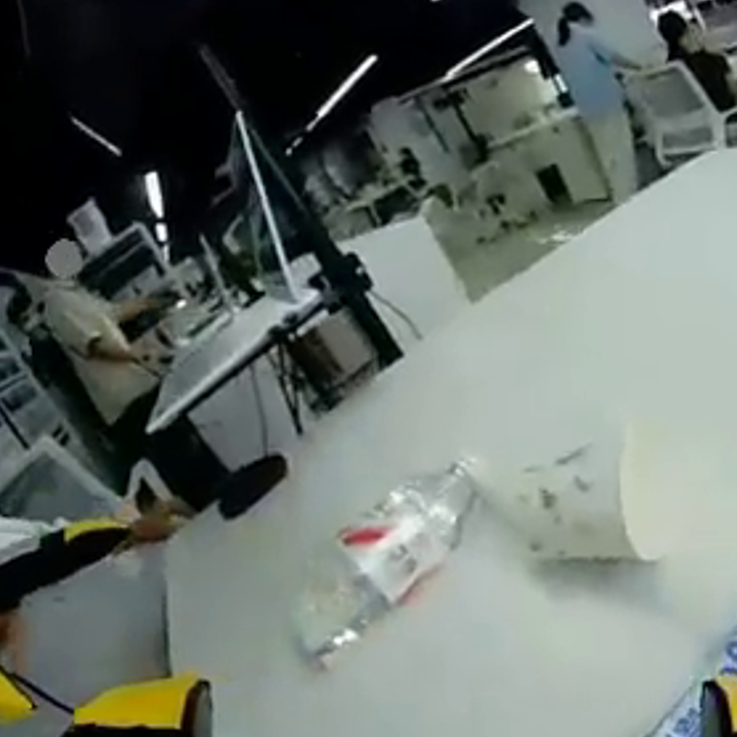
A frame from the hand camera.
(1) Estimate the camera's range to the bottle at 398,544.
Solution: 13.3 inches
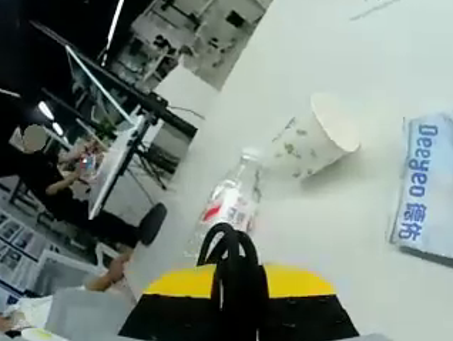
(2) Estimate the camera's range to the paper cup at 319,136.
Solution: 10.7 inches
